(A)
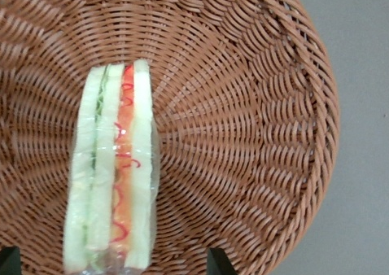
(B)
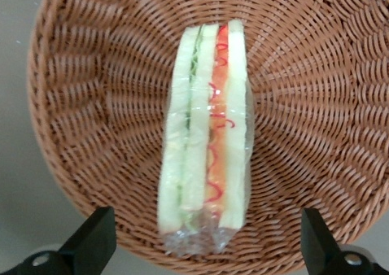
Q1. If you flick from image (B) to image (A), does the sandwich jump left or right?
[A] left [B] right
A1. A

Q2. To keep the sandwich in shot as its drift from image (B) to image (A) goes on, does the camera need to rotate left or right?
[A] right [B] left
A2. B

